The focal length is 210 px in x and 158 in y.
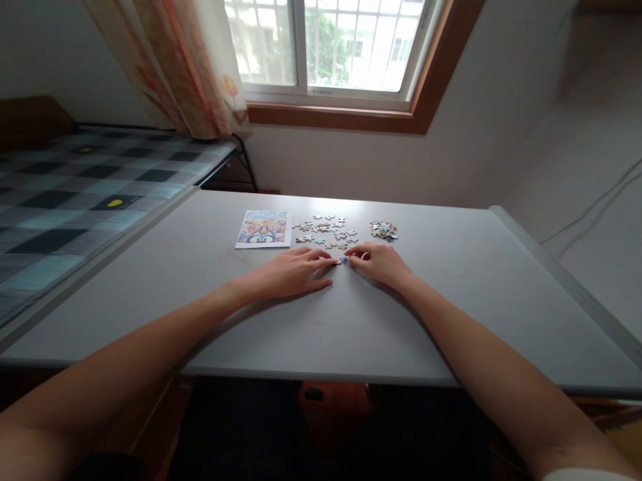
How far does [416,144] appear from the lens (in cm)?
106.4

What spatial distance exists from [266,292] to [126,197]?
0.744 metres

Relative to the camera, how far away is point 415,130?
3.403 feet

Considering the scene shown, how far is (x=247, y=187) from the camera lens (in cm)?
122.4

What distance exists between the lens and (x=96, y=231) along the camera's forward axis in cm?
56.4

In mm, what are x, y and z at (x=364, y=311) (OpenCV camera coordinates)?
(67, 145, 321)

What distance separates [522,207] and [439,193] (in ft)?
1.586

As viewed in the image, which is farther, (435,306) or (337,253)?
(337,253)

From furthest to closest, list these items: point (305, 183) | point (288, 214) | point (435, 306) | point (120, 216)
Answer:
point (305, 183) > point (120, 216) > point (288, 214) > point (435, 306)

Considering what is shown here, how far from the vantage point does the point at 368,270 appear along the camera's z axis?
33.0 centimetres

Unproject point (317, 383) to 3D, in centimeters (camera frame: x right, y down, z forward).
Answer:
(-1.2, 66.2, 73.7)

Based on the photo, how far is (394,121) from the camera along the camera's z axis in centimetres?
103.7

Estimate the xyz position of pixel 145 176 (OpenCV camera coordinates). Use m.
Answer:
(-0.638, -0.309, 0.824)

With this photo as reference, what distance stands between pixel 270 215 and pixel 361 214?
216 mm

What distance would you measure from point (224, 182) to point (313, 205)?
70.0 cm

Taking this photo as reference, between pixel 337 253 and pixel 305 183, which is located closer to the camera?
pixel 337 253

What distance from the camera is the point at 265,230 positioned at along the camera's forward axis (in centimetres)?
46.2

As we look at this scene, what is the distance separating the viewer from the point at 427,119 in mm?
973

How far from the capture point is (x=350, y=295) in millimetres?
337

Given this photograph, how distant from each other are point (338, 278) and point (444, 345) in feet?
0.613

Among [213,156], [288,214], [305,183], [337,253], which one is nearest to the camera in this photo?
[337,253]

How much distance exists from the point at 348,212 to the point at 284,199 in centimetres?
17.9
